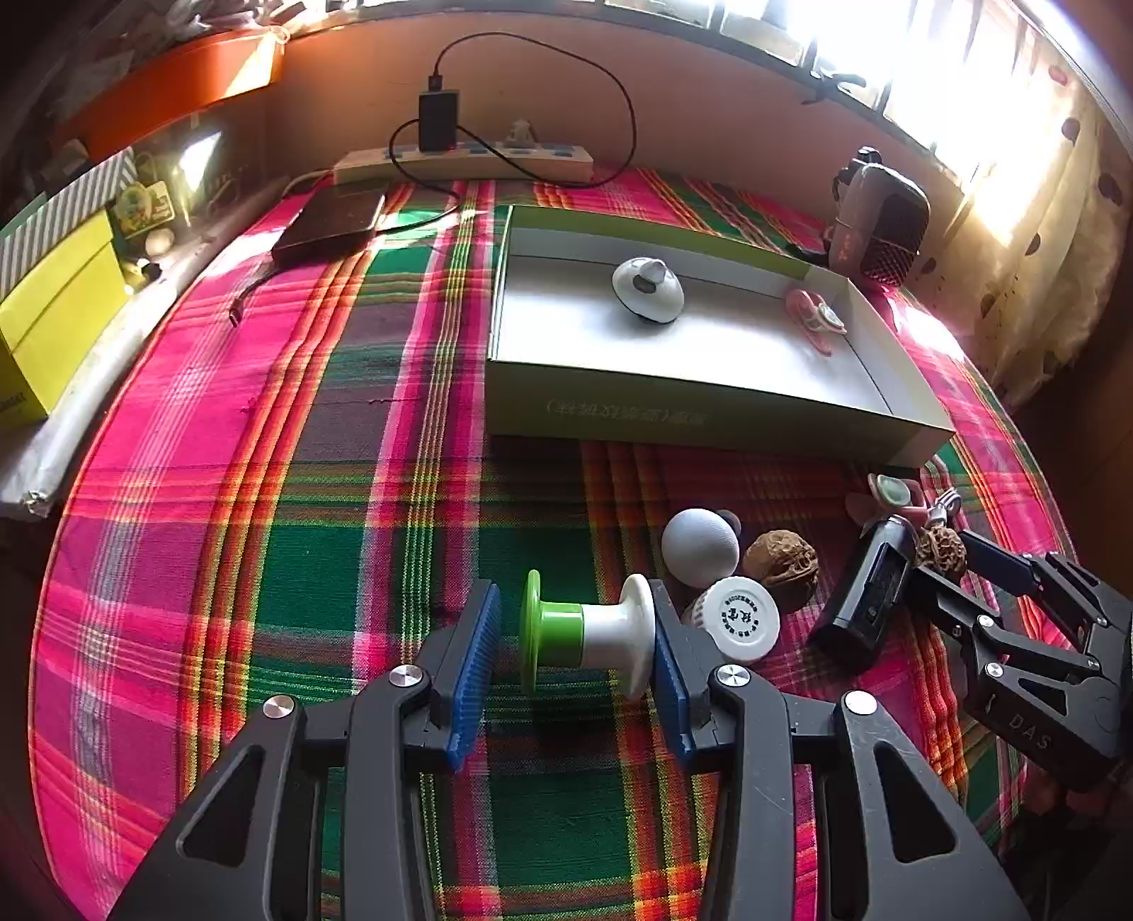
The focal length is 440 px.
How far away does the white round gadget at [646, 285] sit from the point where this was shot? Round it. 20 centimeters, roughly.
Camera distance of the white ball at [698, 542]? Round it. Somewhere near 12 centimeters.
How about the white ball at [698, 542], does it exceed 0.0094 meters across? Yes
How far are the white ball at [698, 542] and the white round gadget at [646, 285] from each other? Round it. About 14 centimeters.
